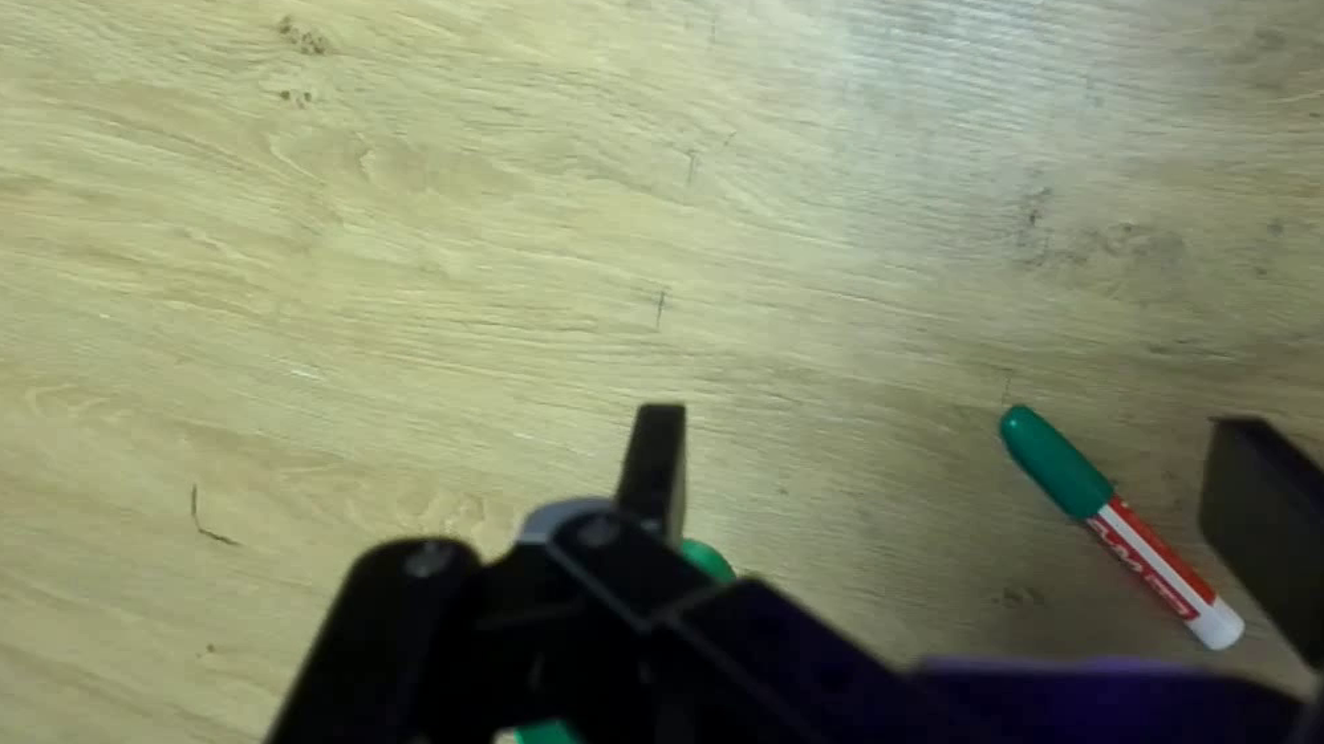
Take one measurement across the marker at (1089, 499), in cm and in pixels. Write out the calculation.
Physical size ≈ 13.2 cm
Edges: (1004, 412), (1231, 646)
Size in pixels = sqrt((1231 - 1004)^2 + (646 - 412)^2) = 326 px
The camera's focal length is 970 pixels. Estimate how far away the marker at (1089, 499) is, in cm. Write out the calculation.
Depth = focal length * physical size / size in pixels = 970 * 13.2 / 326 = 39.3 cm
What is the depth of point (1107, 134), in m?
0.371
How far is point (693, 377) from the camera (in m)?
0.434
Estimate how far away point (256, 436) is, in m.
0.496
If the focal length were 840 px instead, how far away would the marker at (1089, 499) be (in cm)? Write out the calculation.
Depth = focal length * physical size / size in pixels = 840 * 13.2 / 326 = 34.0 cm
